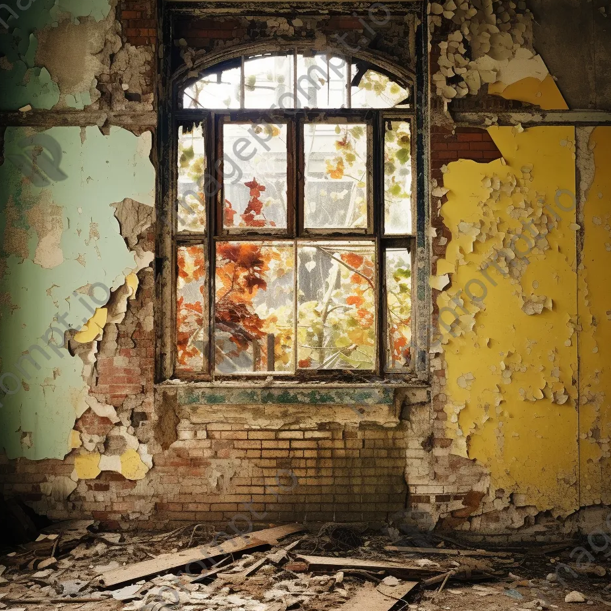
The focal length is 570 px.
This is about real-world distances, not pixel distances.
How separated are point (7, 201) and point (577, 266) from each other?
3.78 metres

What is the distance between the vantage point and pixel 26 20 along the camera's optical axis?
3746mm

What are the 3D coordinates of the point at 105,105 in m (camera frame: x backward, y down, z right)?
(-3.75, -1.33, -1.33)

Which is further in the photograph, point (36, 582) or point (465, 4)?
point (465, 4)

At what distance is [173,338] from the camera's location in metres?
3.91

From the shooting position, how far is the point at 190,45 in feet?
13.0

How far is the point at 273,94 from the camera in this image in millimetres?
3965

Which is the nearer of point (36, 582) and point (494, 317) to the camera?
point (36, 582)

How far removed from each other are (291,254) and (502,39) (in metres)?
2.00

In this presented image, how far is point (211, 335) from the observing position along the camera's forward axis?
12.8 ft

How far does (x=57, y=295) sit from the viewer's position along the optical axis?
3717 millimetres

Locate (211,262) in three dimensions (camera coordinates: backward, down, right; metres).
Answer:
(-3.92, -0.30, -0.65)

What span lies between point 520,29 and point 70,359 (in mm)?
3688

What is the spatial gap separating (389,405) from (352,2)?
109 inches

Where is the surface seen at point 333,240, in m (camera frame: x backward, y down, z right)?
(-3.92, -0.45, 0.19)

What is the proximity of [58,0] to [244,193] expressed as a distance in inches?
68.9

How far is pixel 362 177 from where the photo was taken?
3.95m

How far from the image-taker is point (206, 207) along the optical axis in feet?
12.8

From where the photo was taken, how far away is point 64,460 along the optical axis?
369 centimetres

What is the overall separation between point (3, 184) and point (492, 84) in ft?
10.9
